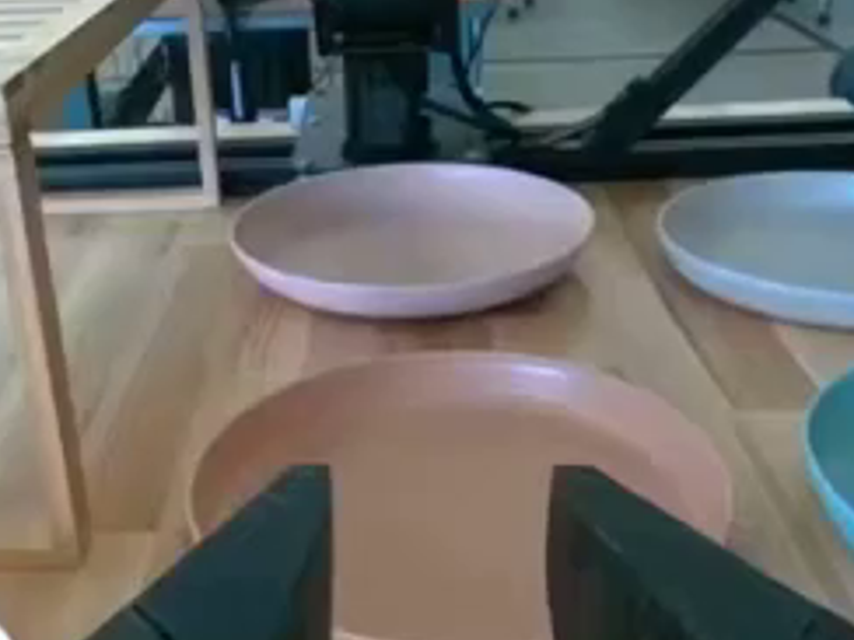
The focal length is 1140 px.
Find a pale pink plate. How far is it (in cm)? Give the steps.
Location: (418, 239)
Opposite edges: (236, 241), (582, 241)
Apparent size = 582 - 236 = 346 px
Physical size ≈ 19.0 cm
Depth = focal length · physical size / apparent size = 1140 · 19.0 / 346 = 62.6 cm
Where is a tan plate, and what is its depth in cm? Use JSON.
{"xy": [439, 431], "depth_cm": 45.8}
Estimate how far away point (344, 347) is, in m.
0.541
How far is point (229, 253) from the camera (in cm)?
66.2
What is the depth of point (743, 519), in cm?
39.6
